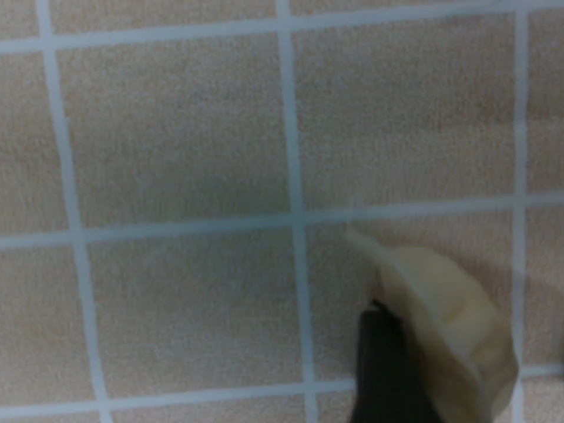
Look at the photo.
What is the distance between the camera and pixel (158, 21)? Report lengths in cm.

11.1 cm

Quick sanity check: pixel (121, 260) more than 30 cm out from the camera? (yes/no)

No

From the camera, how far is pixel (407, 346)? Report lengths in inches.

3.9 in

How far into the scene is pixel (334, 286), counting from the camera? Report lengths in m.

0.121 m

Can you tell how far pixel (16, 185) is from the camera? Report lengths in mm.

115 mm

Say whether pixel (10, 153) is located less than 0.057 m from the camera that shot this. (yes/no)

No

